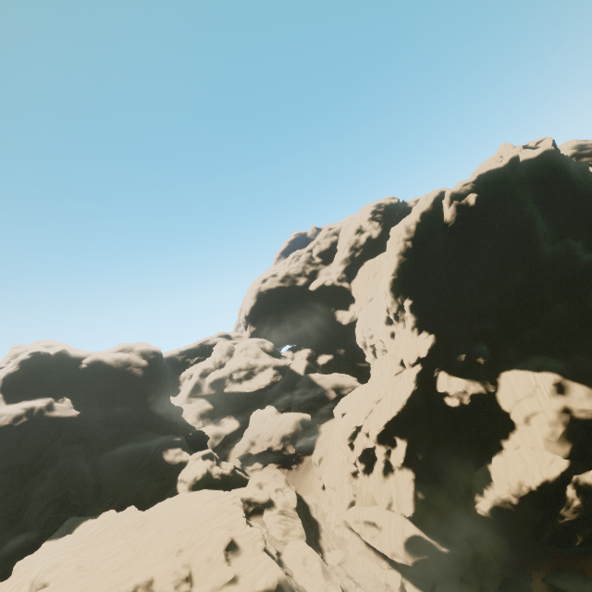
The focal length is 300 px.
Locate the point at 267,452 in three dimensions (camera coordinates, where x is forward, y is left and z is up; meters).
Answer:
(65.44, 6.24, -34.66)

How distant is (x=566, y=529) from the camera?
26.6 meters

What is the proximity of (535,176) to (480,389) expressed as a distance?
3196 cm

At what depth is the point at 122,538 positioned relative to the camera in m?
34.8

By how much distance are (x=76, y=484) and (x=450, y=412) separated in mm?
54872

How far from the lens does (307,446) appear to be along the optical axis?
220 ft

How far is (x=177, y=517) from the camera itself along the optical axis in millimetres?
36875

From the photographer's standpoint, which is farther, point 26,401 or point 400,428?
point 26,401

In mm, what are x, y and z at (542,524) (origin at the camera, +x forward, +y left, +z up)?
(28312, -23579, -21898)

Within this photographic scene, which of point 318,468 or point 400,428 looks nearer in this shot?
point 400,428

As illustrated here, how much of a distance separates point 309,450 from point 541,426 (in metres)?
46.6

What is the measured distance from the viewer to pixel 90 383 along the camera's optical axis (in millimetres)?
63938

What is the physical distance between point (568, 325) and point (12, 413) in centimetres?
8112

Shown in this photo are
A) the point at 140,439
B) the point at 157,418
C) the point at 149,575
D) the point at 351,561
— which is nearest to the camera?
the point at 149,575

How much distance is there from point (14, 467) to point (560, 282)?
81776mm

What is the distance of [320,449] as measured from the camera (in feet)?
184

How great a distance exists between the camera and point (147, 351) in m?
77.2

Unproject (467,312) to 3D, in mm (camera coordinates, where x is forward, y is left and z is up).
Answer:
(42375, -24564, -2317)

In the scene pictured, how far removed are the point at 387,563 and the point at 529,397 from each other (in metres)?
25.6

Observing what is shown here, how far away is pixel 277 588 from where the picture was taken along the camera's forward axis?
1102 inches

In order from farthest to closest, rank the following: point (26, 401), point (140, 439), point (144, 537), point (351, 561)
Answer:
point (140, 439)
point (26, 401)
point (351, 561)
point (144, 537)

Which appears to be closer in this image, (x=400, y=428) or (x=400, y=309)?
(x=400, y=428)

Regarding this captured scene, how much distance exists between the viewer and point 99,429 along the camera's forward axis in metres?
55.8
